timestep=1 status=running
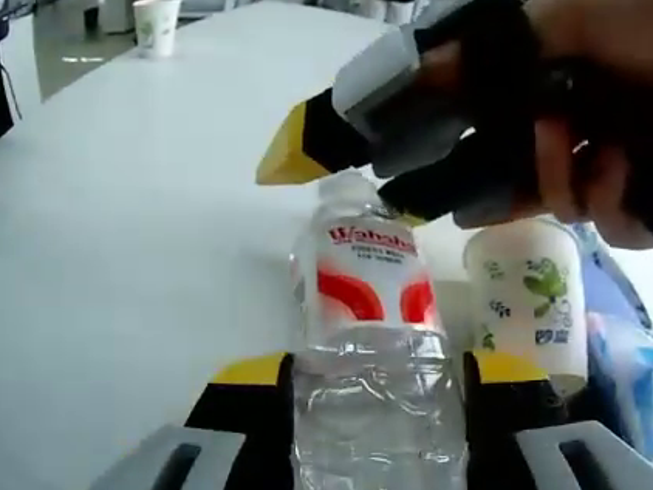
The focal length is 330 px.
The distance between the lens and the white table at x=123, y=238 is 0.172 m.
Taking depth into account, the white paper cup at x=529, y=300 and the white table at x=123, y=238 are 0.219 m apart.
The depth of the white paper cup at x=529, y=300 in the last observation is 0.121 m.
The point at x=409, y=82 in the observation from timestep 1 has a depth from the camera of 0.076 m.
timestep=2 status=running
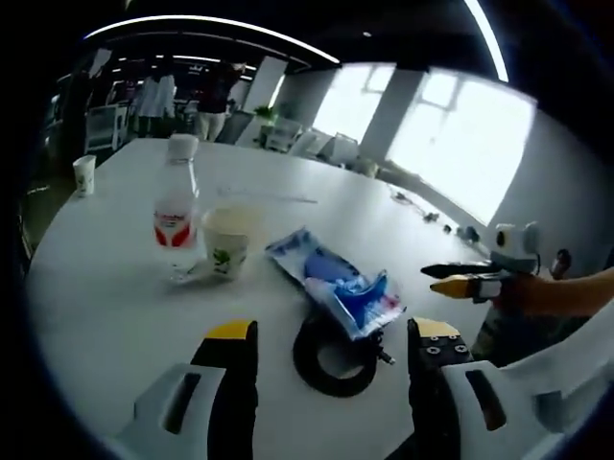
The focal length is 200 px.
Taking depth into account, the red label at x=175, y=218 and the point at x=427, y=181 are 2.746 m apart.
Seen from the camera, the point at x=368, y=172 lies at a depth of 2.239 m.
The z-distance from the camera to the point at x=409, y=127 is 2.473 m.
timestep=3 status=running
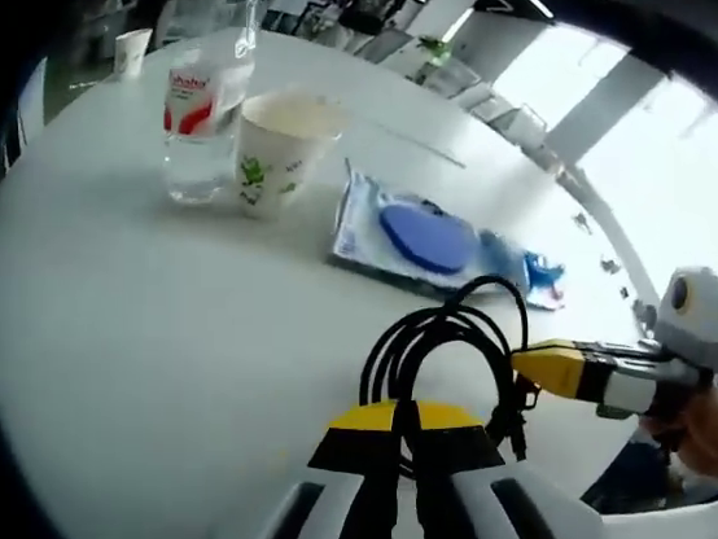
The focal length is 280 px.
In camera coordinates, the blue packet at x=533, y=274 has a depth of 0.321 m.
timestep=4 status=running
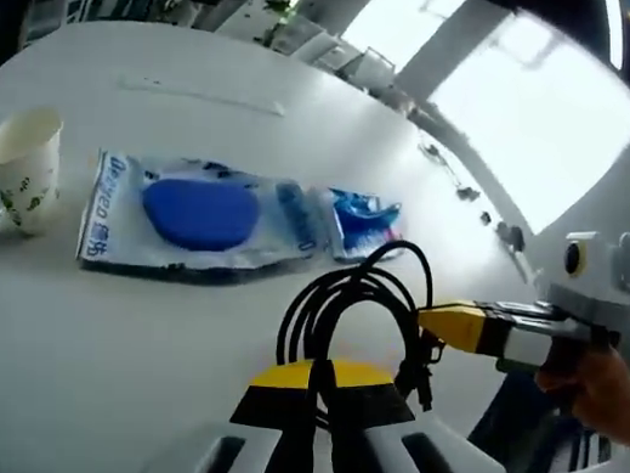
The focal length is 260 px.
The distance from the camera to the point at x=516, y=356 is 0.111 m.
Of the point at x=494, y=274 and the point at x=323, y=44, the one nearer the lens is the point at x=494, y=274.
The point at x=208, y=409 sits 0.128 m from the camera.
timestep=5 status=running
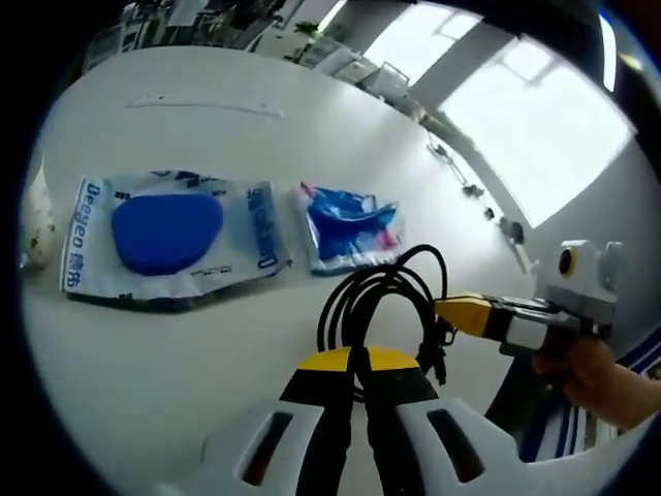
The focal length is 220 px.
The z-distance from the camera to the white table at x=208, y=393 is 0.101 m.
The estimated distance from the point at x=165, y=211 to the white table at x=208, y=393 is 0.145 m.
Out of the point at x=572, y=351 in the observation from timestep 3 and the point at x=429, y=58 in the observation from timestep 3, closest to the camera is the point at x=572, y=351 in the observation from timestep 3.
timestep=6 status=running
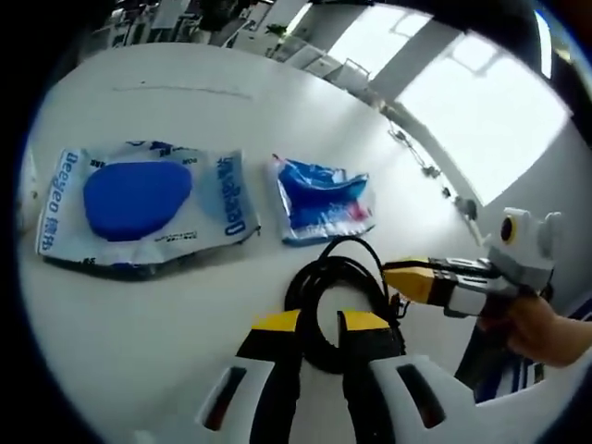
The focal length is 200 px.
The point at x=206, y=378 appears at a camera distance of 0.082 m.
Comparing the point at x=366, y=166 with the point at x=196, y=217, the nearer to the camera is the point at x=196, y=217.
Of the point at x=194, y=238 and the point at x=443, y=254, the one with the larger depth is the point at x=443, y=254.
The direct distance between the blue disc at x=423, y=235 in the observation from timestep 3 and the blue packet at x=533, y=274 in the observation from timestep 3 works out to 0.185 m.
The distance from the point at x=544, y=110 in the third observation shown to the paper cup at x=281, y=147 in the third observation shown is 3.733 m.
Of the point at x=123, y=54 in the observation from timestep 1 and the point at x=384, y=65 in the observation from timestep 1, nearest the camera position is the point at x=384, y=65 in the observation from timestep 1.
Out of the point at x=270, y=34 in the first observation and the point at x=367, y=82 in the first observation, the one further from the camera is the point at x=270, y=34 in the first observation.
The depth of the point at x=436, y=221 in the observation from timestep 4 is 0.521 m.
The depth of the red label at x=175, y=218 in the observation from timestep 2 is 0.161 m.
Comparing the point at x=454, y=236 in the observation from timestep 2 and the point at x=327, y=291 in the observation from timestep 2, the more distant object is the point at x=454, y=236 in the observation from timestep 2.
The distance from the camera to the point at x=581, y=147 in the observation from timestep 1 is 0.067 m.
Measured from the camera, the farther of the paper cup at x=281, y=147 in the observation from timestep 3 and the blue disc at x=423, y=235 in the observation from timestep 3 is the blue disc.
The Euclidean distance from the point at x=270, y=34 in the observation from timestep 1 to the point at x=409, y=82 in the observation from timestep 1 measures 0.555 m.
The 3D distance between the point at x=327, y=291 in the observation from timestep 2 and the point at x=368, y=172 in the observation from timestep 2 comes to 2.222 m.
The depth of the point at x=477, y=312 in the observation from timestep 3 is 0.165 m.
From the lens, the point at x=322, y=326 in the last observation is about 0.147 m away.
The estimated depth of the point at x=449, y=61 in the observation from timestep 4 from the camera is 2.011 m.
